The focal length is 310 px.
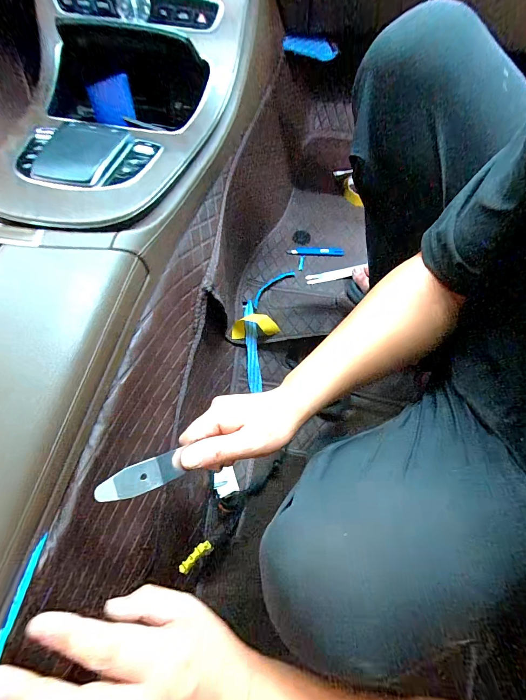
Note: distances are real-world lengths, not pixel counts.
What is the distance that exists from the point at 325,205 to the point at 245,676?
33.91 inches

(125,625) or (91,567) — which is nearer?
(125,625)

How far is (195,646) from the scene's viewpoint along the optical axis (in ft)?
0.740

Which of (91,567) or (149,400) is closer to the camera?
(149,400)

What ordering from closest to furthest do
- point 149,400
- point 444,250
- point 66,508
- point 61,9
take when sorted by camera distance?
point 66,508, point 444,250, point 149,400, point 61,9

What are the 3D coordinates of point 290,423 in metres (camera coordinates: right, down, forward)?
(0.028, 0.075, 0.313)

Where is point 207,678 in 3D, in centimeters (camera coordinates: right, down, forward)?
(-3.9, 23.2, 21.7)

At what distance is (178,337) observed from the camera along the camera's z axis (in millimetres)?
427

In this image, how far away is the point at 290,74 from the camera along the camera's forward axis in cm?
56.3

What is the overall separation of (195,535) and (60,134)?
0.606 m

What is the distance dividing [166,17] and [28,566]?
2.018 ft

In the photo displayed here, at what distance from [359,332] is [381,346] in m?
0.029

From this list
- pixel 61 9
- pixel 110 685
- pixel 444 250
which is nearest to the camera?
pixel 110 685

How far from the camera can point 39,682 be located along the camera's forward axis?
175mm

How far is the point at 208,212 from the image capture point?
455mm

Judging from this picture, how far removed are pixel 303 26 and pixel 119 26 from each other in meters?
0.260

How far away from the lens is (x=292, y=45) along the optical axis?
1.606 ft

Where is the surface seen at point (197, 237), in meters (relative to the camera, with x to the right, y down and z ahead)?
(-0.091, -0.158, 0.431)

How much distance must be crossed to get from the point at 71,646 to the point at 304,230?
31.45 inches

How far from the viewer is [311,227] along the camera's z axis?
786 mm

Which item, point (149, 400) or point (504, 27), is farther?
point (504, 27)

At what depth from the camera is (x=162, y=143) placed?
368 millimetres

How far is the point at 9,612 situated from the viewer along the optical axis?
0.653 feet
